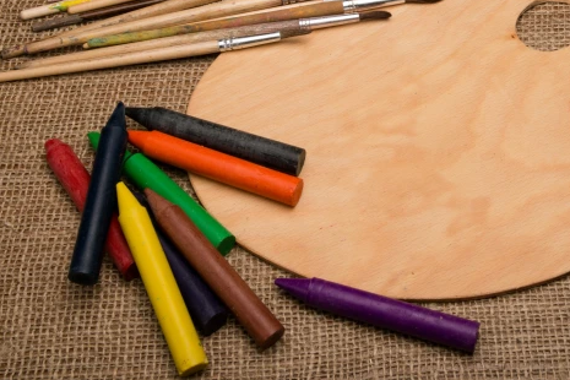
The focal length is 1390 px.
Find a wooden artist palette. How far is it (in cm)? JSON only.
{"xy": [463, 135], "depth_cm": 67.1}
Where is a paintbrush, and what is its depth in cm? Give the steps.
Pixel: (205, 37)
Edges: (17, 66), (389, 15)
Apparent size = √((389 - 17)² + (66 - 15)²) = 375 px
Physical size ≈ 18.9 cm
Depth = focal length · physical size / apparent size = 1390 · 18.9 / 375 = 70.1 cm
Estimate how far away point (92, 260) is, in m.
0.625
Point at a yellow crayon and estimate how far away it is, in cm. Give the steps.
Pixel: (161, 286)
Edges: (119, 183), (195, 372)
Apparent size = √((195 - 119)² + (372 - 183)²) = 204 px
Physical size ≈ 9.0 cm
Depth = focal length · physical size / apparent size = 1390 · 9.0 / 204 = 61.3 cm
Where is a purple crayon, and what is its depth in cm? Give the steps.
Pixel: (384, 313)
Edges: (276, 281), (477, 337)
Apparent size = √((477 - 276)² + (337 - 281)²) = 209 px
Physical size ≈ 9.3 cm
Depth = focal length · physical size / apparent size = 1390 · 9.3 / 209 = 61.9 cm
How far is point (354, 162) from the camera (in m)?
0.664
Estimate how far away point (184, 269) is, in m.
0.633
